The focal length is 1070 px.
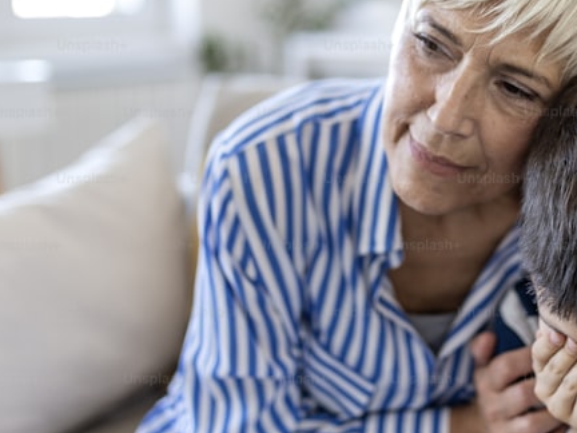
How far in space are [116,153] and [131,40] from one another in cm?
256

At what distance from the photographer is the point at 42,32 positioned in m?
3.82

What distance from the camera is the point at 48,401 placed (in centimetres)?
146

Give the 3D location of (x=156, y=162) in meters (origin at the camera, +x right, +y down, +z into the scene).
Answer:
(-0.20, -0.08, 1.67)

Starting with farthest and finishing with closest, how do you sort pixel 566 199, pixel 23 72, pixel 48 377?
1. pixel 23 72
2. pixel 48 377
3. pixel 566 199

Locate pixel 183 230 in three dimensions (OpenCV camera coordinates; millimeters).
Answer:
(-158, 21, 1668)

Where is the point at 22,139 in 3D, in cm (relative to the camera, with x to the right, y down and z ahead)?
(-85, -25, 360)

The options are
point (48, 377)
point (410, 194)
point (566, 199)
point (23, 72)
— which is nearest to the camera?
point (566, 199)

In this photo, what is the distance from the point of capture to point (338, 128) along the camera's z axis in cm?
125

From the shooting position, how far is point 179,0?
14.0 feet

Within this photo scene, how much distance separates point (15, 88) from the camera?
7.57 feet

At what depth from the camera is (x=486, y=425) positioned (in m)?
1.15

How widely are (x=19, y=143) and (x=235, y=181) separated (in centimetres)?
253

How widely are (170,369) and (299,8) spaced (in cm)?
297

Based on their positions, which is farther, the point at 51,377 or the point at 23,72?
the point at 23,72

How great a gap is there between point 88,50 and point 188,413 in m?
2.79

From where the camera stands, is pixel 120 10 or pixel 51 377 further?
pixel 120 10

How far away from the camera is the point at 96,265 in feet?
5.01

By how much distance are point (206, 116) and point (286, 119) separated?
51cm

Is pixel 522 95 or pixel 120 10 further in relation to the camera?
pixel 120 10

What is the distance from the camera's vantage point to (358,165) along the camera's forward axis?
4.07 feet

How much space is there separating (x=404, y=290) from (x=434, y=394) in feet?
0.42

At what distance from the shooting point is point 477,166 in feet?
3.51
